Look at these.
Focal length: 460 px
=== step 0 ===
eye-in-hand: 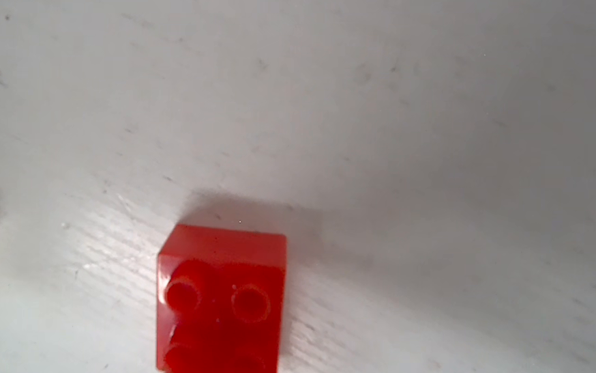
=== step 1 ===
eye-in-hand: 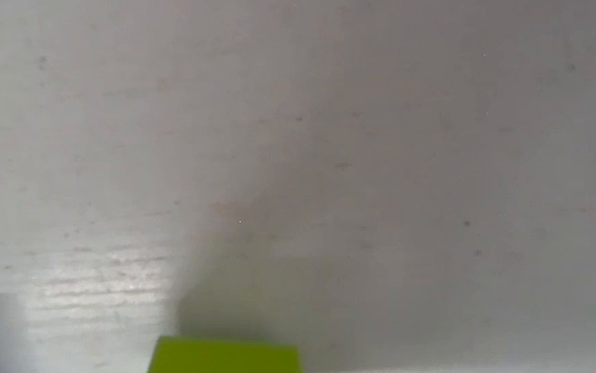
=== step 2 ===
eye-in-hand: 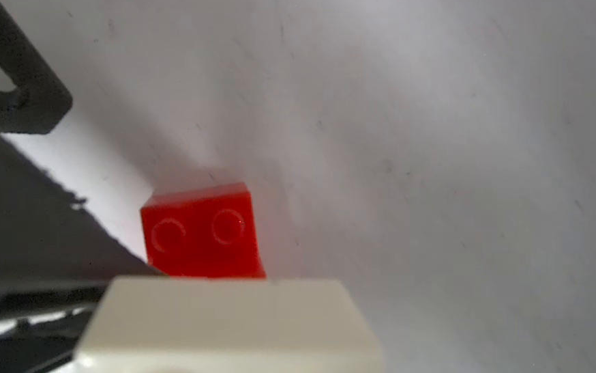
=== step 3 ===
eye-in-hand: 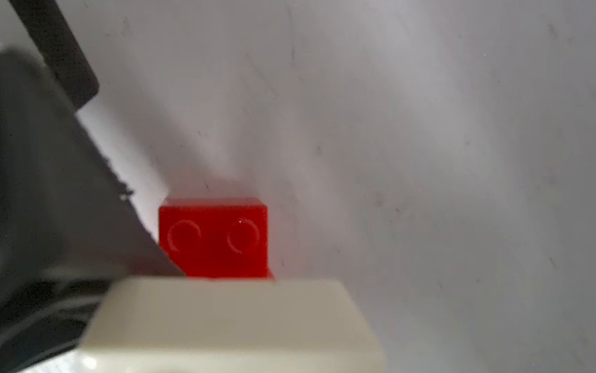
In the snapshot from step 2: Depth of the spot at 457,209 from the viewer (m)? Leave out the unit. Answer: 0.161
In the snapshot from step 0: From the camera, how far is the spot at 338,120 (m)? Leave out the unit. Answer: 0.119
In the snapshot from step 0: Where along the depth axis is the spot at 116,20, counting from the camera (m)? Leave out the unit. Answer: 0.107
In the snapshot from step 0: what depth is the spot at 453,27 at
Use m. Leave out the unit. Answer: 0.115
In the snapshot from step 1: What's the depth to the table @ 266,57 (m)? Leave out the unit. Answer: 0.090
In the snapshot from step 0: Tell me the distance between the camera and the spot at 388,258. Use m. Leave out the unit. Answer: 0.131
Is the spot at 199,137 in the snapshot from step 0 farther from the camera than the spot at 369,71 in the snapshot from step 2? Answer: nope
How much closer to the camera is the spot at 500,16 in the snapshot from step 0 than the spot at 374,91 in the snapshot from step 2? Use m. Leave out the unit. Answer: 0.036
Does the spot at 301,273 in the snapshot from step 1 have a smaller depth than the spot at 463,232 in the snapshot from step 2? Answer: yep
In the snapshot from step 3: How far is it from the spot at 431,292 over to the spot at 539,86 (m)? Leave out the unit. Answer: 0.073
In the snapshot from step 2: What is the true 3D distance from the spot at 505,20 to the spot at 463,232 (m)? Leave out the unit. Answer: 0.064
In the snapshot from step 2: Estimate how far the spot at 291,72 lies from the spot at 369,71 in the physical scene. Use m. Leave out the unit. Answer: 0.025
